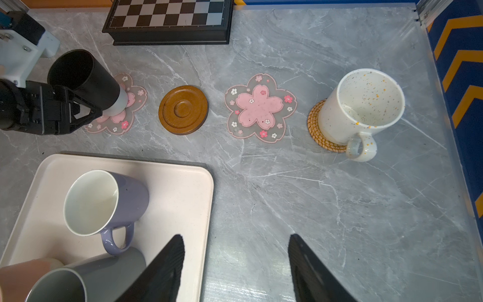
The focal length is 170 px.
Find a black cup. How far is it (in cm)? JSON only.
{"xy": [76, 71], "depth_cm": 33.5}
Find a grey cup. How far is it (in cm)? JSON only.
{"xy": [96, 279], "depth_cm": 20.7}
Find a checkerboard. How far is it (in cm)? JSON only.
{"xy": [134, 13], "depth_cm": 43.1}
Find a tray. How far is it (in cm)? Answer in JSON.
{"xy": [180, 186], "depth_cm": 32.8}
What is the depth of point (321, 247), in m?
0.280
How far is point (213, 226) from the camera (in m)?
0.305
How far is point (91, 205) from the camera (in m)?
0.283
